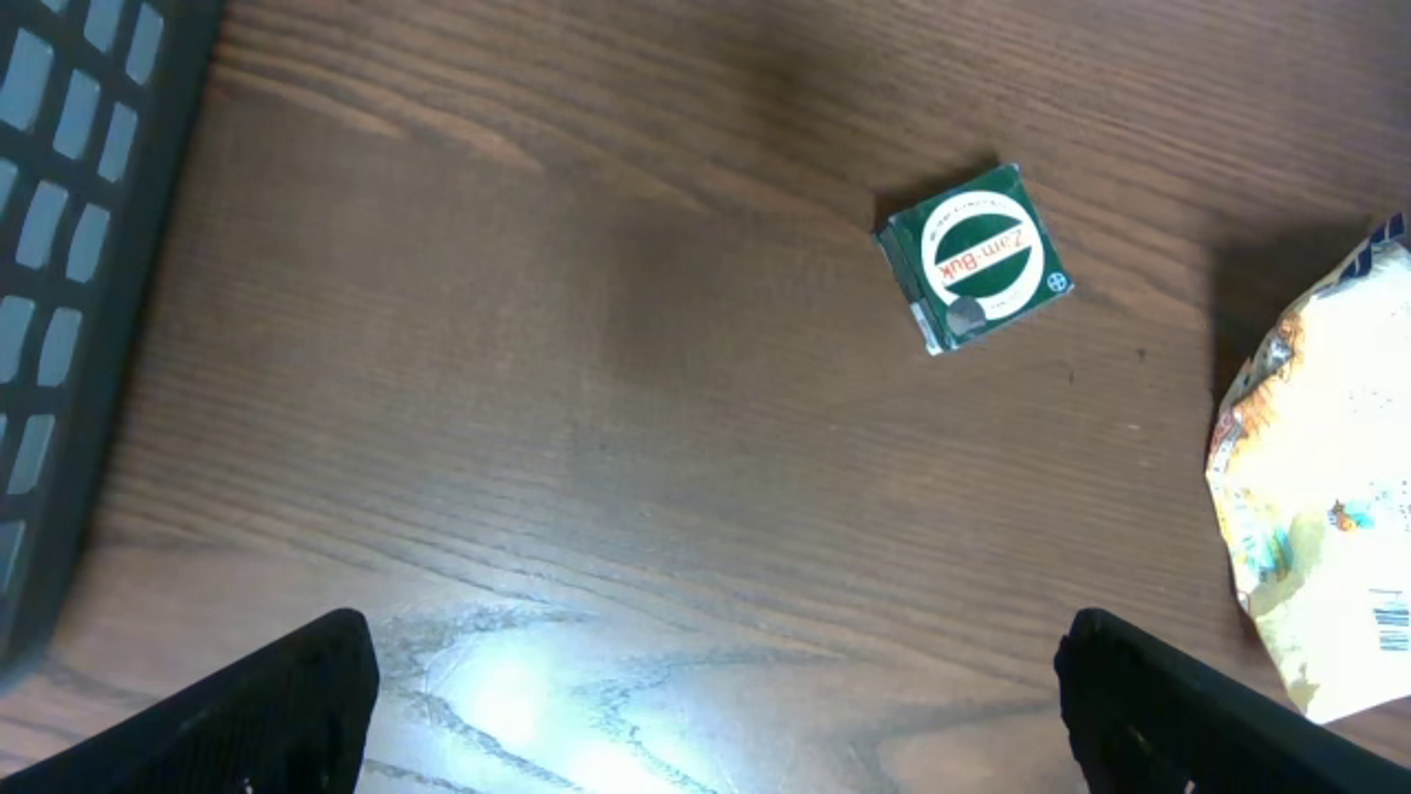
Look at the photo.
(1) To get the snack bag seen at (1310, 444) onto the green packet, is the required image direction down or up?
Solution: up
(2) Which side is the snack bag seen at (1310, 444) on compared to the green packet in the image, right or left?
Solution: right
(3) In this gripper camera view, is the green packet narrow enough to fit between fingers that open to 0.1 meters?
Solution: yes
